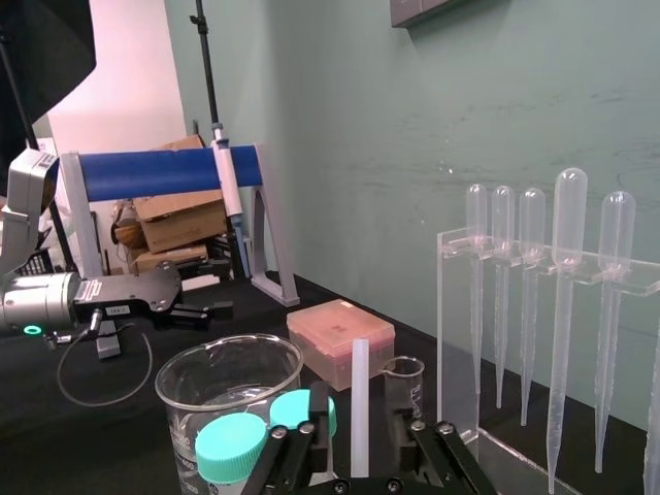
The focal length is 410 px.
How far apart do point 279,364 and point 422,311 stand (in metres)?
0.707

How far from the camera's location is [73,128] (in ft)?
7.315

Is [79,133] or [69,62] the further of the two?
[79,133]

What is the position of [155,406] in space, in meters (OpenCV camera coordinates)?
(-0.186, 0.159, 0.419)

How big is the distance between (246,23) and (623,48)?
1.286m

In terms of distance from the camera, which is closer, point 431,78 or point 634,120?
point 634,120

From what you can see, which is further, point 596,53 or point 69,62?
point 69,62

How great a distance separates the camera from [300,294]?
2.394 feet

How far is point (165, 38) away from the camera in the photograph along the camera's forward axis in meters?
2.332

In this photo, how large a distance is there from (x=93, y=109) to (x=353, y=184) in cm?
191.2

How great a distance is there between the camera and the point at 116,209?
7.051ft

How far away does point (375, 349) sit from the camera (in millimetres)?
446

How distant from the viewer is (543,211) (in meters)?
0.232

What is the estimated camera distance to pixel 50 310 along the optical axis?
1.217ft

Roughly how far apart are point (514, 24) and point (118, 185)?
64.3cm

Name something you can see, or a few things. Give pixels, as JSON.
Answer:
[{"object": "large beaker", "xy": [232, 383]}]

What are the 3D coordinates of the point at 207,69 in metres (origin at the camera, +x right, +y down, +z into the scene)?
(-0.333, -0.487, 1.064)

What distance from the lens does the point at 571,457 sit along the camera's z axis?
0.316m
